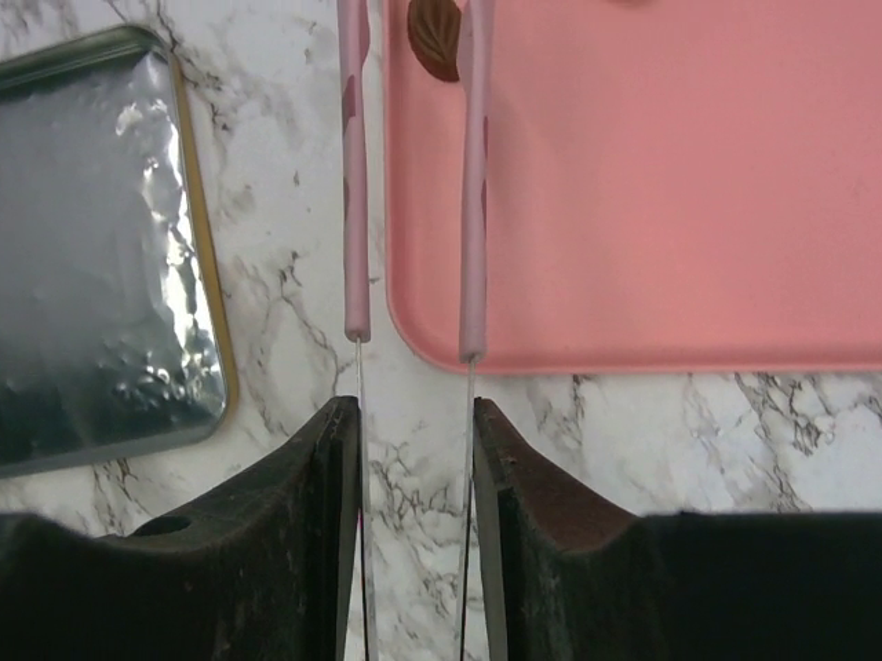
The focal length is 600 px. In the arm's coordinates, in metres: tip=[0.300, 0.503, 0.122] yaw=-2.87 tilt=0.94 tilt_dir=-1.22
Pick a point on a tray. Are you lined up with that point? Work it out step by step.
Tray: at (37, 329)
Where the gripper would land if it went straight down: (453, 393)
Offset right in the picture ≈ -0.190 m
Offset up in the picture ≈ 0.030 m
Picture right, in the arm's axes = (cos(yaw), sin(yaw)) = (cos(-2.87), sin(-2.87)) = (-0.963, -0.268)
Picture up, in the arm's axes = (-sin(yaw), cos(yaw)) = (0.268, -0.963)
Move = offset right × picture right + offset up × picture up = -0.190 × (-0.963, -0.268) + 0.030 × (0.268, -0.963) = (0.191, 0.022) m
Goal = tip + move = (0.300, 0.503) + (0.191, 0.022) = (0.491, 0.525) m
Distance to move = √(0.191² + 0.022²) = 0.192 m
Lined up (within 0.02 m)? 0.192 ≥ 0.02, so no
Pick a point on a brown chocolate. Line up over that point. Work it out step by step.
Brown chocolate: at (436, 47)
Where the gripper would land if it went straight down: (453, 393)
Offset right in the picture ≈ -0.004 m
Offset up in the picture ≈ 0.139 m
Picture right, in the arm's axes = (cos(yaw), sin(yaw)) = (cos(-2.87), sin(-2.87)) = (-0.963, -0.268)
Picture up, in the arm's axes = (-sin(yaw), cos(yaw)) = (0.268, -0.963)
Move = offset right × picture right + offset up × picture up = -0.004 × (-0.963, -0.268) + 0.139 × (0.268, -0.963) = (0.041, -0.133) m
Goal = tip + move = (0.300, 0.503) + (0.041, -0.133) = (0.341, 0.370) m
Distance to move = √(0.041² + (-0.133)²) = 0.139 m
Already lined up (within 0.02 m)? 0.139 ≥ 0.02, so no
